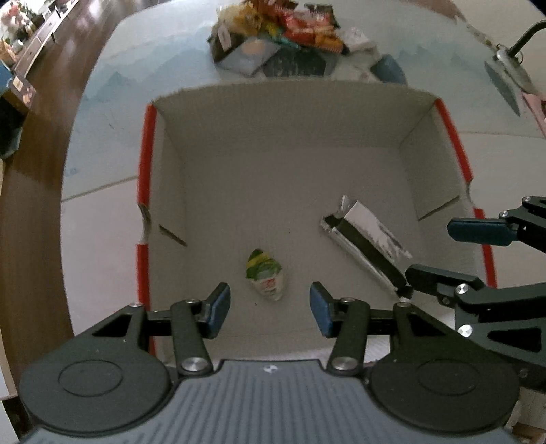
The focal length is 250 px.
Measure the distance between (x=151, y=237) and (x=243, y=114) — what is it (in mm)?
137

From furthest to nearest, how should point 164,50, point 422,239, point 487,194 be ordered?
point 164,50
point 487,194
point 422,239

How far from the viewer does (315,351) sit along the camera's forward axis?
238 mm

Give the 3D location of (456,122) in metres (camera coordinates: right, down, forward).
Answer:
(0.314, -0.179, 0.320)

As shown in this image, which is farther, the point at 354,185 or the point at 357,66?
the point at 357,66

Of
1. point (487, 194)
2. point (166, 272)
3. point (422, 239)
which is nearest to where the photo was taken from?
point (166, 272)

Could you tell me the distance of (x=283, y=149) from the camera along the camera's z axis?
0.929 ft

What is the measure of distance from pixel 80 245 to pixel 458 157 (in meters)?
0.430

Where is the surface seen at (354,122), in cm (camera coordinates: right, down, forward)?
(8.9, -11.2, 24.4)

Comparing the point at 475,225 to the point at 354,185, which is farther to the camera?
the point at 354,185

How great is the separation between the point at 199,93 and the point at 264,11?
0.976 ft

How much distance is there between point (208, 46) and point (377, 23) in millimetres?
358

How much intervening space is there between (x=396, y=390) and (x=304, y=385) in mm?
23

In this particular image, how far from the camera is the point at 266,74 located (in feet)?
1.046

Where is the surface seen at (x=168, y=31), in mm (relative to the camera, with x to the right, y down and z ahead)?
(-192, -370, 347)

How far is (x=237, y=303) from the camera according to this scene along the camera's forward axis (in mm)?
248

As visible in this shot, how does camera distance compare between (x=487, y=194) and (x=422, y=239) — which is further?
(x=487, y=194)

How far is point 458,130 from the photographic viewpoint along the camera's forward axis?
31.6 cm

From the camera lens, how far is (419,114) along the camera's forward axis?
0.224 meters

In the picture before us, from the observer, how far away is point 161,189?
20.0 cm

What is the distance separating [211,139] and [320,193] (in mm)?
130

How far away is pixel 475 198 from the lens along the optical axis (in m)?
0.289

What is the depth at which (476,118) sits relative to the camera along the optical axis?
1.078 feet
